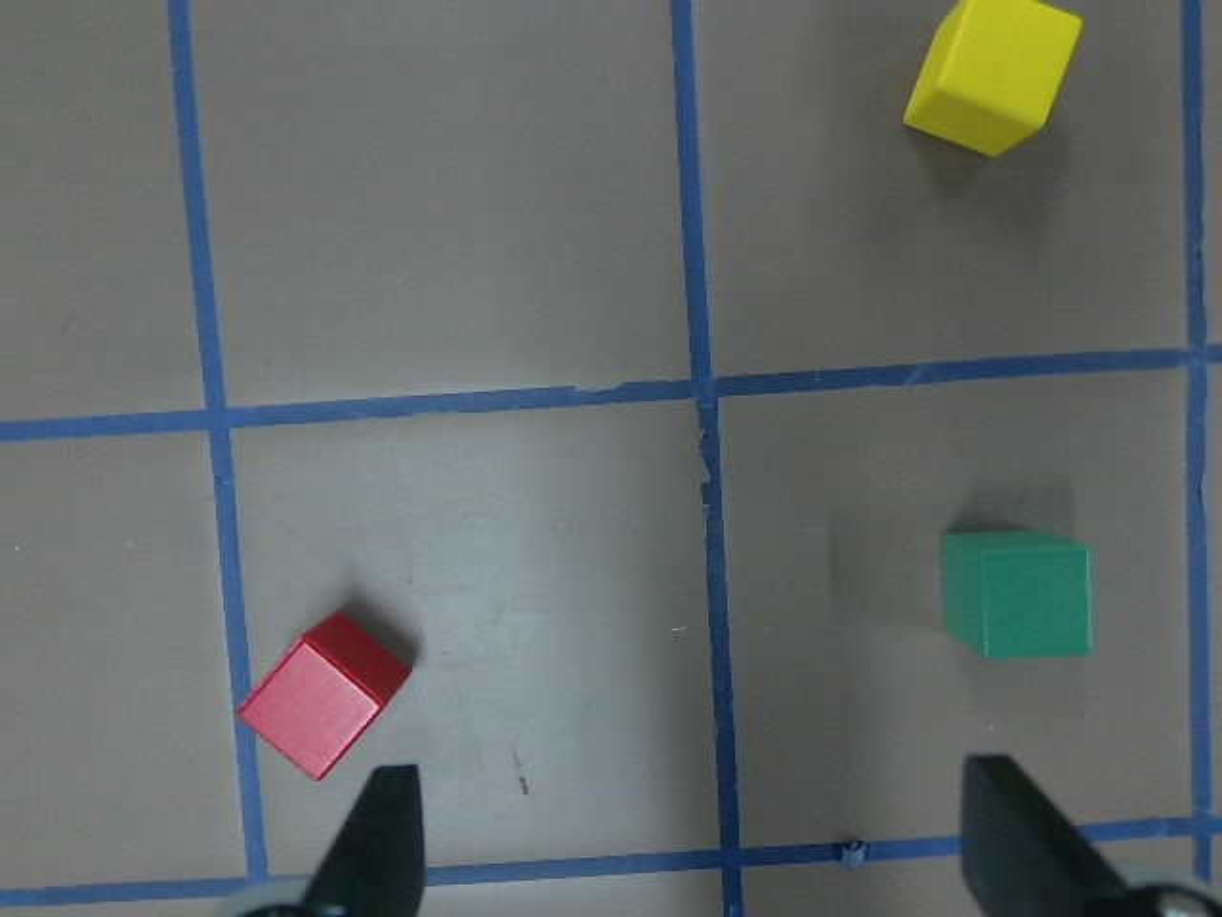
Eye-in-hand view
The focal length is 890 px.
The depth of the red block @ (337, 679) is 16 in.
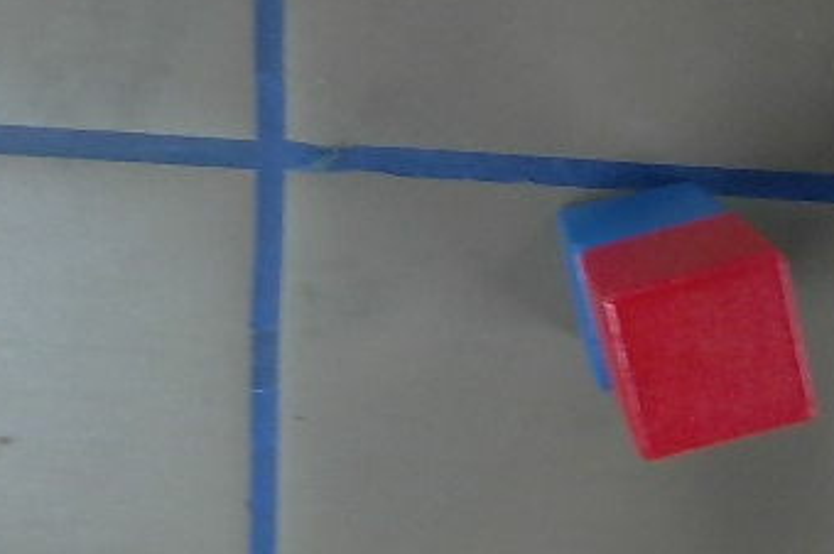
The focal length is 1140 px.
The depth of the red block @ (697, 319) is 12 in.
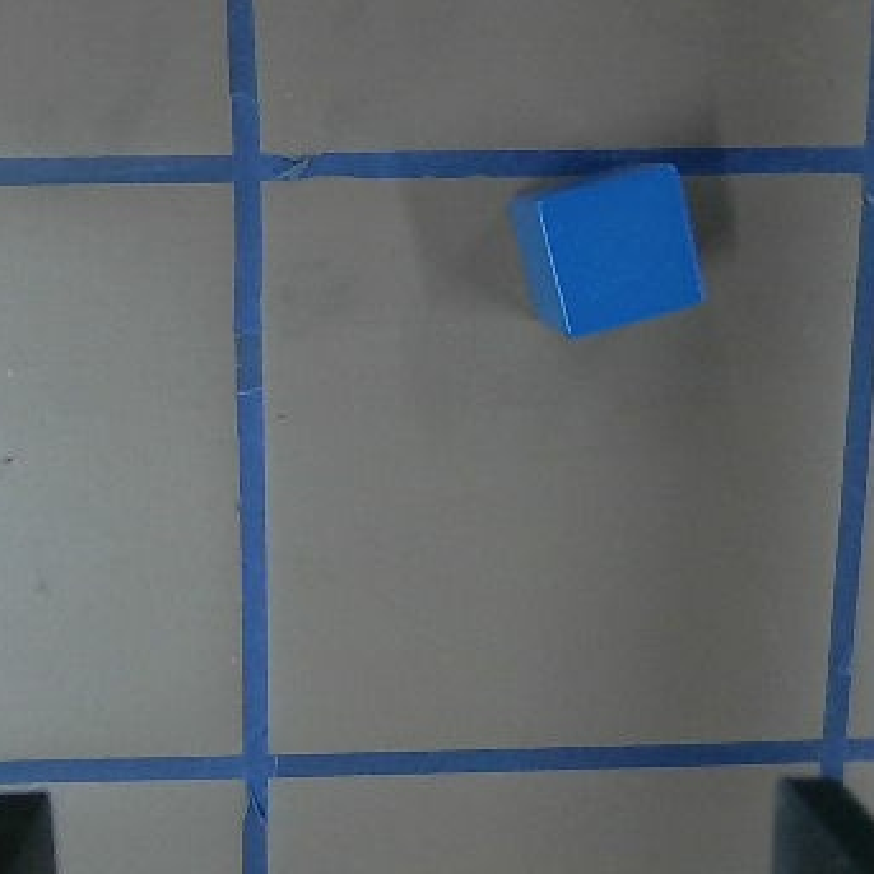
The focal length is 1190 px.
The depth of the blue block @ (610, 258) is 16 in.
